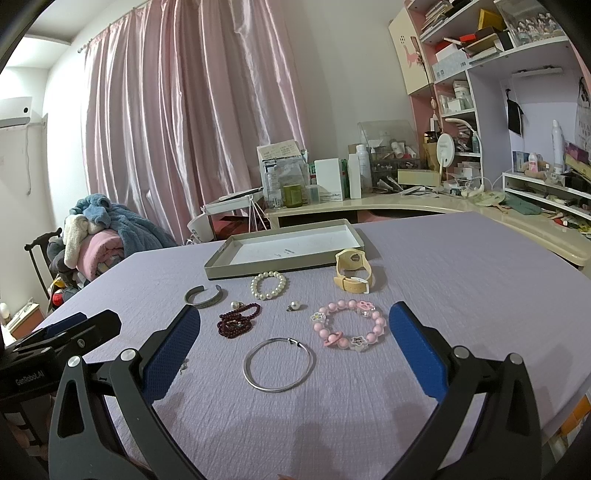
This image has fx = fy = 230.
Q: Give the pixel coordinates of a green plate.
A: I can't tell, because I don't see any green plate.
